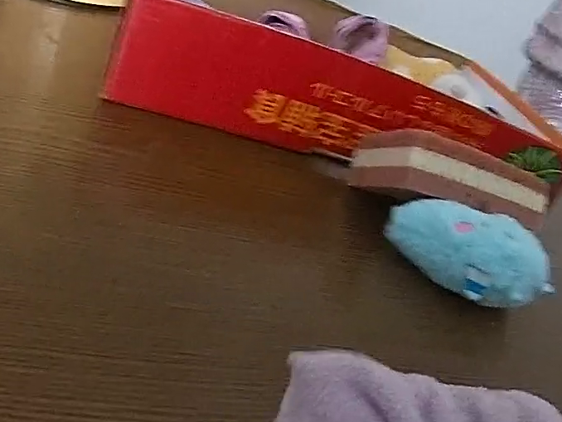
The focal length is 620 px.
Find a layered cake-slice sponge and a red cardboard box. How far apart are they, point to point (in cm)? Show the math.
Layered cake-slice sponge: at (448, 172), depth ≈ 32.3 cm
Red cardboard box: at (225, 80), depth ≈ 33.1 cm
Gap across the image ≈ 13.6 cm
Depth gap = 33.1 − 32.3 = 0.8 cm
Straight-line distance = √(gap across the image² + depth gap²) = √(13.6² + 0.8²) = 13.6 cm
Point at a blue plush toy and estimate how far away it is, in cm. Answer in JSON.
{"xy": [465, 254], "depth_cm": 29.4}
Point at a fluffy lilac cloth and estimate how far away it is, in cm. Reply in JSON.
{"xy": [415, 404], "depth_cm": 15.9}
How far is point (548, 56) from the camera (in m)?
0.709
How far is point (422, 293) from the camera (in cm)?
30.5
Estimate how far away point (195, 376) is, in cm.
19.4
